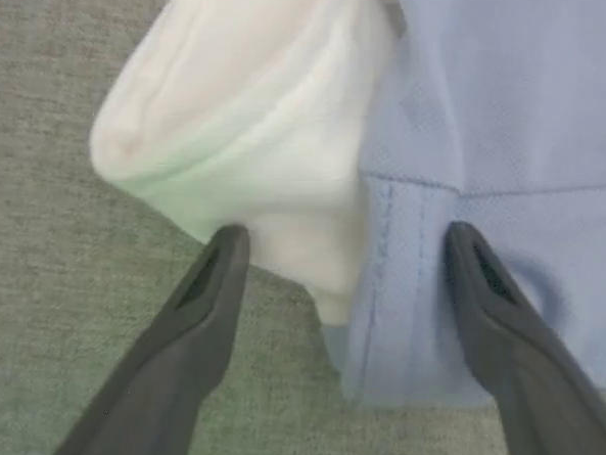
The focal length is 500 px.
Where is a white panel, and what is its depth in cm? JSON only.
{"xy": [249, 90], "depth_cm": 9.4}
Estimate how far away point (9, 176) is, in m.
0.104
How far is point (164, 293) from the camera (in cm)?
10.4
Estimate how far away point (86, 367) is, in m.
0.101
